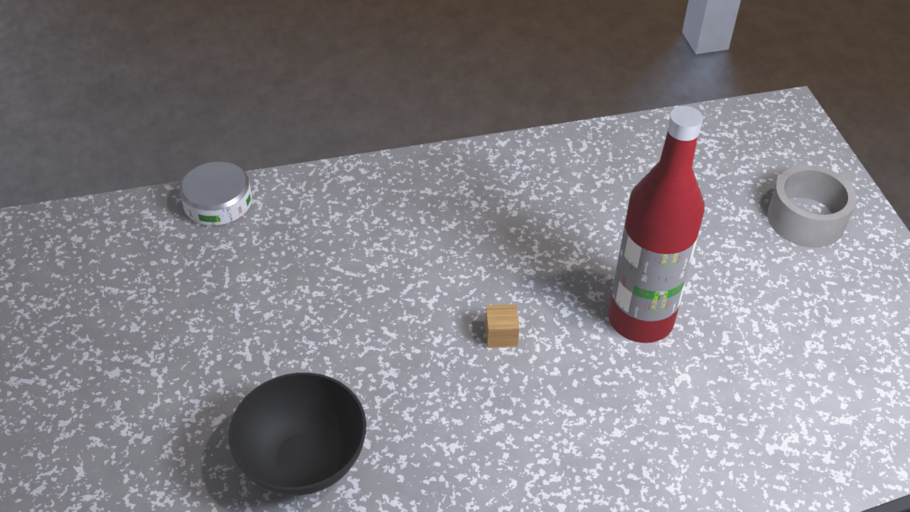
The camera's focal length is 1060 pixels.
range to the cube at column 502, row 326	1.163 metres
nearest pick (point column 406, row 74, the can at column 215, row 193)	the can at column 215, row 193
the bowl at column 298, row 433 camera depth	1.105 metres
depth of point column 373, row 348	1.184 metres
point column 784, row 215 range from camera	1.279 metres
